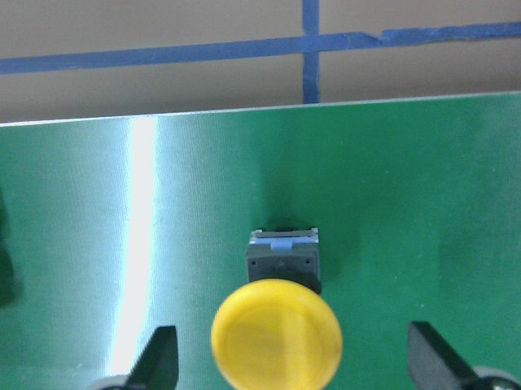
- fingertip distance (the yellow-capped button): 0.6 in
